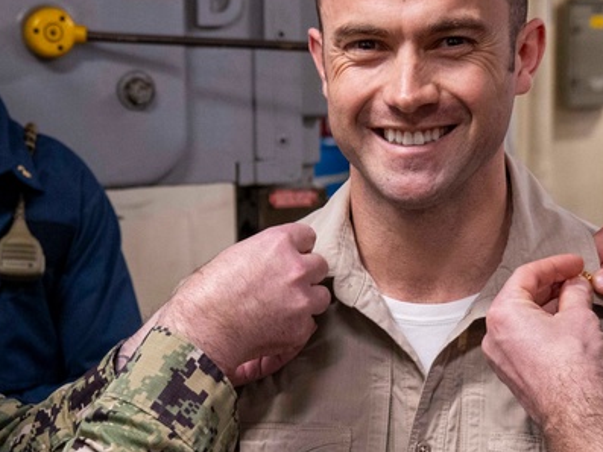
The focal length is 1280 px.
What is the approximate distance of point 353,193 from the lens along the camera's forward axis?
5.59 feet

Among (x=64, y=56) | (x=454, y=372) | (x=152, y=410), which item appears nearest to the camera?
(x=152, y=410)

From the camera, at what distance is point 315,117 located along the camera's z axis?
9.72 feet

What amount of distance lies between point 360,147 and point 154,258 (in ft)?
4.32

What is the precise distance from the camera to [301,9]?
114 inches

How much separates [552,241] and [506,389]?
0.71 feet

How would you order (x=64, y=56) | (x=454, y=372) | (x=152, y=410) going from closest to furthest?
(x=152, y=410)
(x=454, y=372)
(x=64, y=56)

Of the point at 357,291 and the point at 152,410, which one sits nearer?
the point at 152,410

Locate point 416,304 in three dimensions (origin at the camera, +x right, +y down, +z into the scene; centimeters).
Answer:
(15, 10, 164)

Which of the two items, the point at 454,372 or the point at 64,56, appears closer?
the point at 454,372

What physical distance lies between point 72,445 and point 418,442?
445mm

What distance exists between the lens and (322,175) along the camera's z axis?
5046 mm

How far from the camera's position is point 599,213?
27.4 ft

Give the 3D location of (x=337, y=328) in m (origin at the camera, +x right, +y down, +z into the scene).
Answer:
(0.05, 0.13, 1.61)

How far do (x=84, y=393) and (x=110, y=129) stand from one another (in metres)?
1.25

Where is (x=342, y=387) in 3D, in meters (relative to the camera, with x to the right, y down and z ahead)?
(0.05, 0.20, 1.58)

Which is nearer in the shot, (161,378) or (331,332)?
(161,378)

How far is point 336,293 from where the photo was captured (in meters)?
1.60

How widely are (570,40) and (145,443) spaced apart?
7.00 metres

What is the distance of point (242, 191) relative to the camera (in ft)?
9.79

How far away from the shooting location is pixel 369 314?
1576mm

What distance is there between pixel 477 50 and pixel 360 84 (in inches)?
5.9

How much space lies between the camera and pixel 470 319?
154 centimetres
